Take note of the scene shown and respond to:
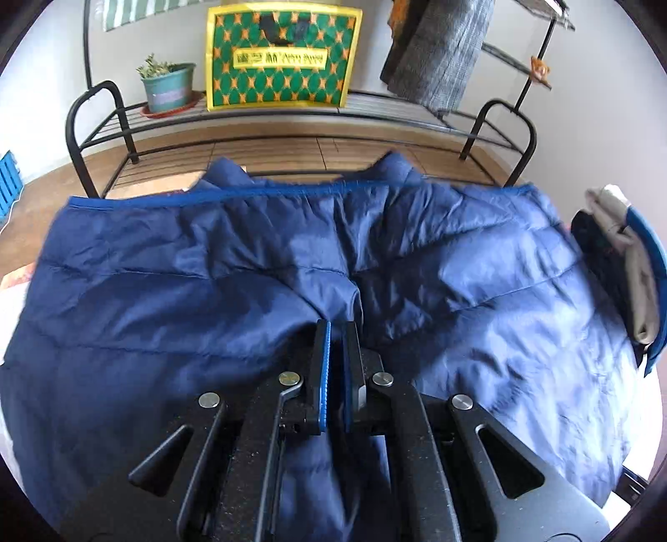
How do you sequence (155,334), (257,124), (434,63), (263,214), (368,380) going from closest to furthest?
(368,380) → (155,334) → (263,214) → (434,63) → (257,124)

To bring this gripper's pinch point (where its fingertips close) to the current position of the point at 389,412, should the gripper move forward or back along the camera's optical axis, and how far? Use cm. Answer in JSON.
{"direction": "back", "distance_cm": 6.4}

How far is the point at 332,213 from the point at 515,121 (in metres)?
1.50

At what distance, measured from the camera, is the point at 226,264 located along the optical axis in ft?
0.49

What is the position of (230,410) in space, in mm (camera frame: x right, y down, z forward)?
(-32, 45, 66)

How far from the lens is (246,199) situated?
17.8cm

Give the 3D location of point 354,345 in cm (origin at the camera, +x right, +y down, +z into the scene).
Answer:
(0.8, 3.2, 9.8)

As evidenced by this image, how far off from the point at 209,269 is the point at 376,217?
0.12 m

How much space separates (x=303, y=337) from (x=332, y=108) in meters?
0.67

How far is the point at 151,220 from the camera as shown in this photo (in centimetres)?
15.8

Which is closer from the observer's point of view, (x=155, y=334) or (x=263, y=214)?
(x=155, y=334)

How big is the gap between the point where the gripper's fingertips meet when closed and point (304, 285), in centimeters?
2.8

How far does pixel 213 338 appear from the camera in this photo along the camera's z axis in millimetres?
108

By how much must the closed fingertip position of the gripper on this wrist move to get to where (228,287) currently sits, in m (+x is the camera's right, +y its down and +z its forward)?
(-0.059, -0.022, 0.005)

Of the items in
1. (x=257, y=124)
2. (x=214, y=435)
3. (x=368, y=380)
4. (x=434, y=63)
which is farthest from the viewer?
(x=257, y=124)

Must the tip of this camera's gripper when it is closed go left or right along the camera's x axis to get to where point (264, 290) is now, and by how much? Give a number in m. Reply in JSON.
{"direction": "left", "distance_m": 0.036}

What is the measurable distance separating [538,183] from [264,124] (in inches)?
54.73

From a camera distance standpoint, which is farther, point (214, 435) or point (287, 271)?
point (287, 271)

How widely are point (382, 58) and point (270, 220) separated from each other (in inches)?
41.41

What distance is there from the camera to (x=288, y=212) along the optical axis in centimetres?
17.3

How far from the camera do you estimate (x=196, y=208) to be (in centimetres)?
16.9

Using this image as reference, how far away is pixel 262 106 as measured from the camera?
1.800 ft

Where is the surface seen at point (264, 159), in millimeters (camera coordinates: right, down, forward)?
(-238, -362, 812)

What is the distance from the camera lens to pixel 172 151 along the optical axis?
79.1cm

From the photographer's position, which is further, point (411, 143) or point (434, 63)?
point (411, 143)

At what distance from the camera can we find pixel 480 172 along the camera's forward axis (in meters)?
1.10

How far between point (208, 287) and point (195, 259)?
0.98 inches
